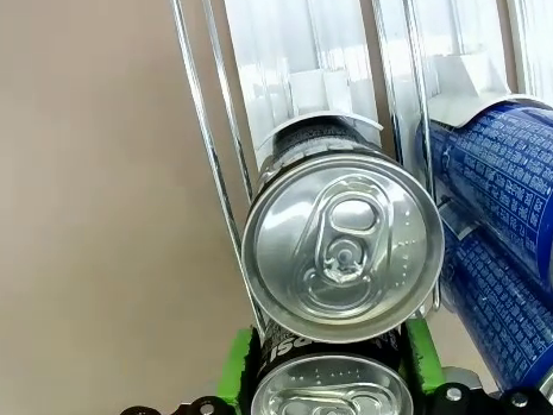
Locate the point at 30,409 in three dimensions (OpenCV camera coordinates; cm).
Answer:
(-21.8, 17.2, 30.4)

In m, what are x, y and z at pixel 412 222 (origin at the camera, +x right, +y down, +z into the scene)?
(0.034, 0.004, 0.104)

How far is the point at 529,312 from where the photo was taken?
12.1cm

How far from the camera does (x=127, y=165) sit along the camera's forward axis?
23.1 cm

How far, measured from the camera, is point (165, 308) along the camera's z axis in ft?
0.855

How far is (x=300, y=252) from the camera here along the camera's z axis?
10.8 cm

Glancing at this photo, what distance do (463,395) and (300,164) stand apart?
7.2 centimetres

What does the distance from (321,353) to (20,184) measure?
219mm

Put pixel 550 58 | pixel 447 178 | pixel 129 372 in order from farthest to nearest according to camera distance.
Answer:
pixel 129 372 → pixel 550 58 → pixel 447 178

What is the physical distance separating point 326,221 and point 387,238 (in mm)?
16

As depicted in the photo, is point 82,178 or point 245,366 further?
point 82,178

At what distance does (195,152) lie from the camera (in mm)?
228

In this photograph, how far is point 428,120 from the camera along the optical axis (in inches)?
7.55

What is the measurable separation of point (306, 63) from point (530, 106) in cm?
10.7

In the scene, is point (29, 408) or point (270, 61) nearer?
point (270, 61)

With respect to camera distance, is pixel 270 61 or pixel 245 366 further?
pixel 270 61

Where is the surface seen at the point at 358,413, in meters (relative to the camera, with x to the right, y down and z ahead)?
(0.023, 0.060, 0.114)

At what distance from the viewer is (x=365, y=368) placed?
0.112 metres

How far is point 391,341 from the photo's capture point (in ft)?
0.416

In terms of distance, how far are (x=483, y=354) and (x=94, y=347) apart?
0.249 m

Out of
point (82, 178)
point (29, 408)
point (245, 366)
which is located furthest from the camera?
point (29, 408)

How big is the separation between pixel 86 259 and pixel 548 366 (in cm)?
24.9

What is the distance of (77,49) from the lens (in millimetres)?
209
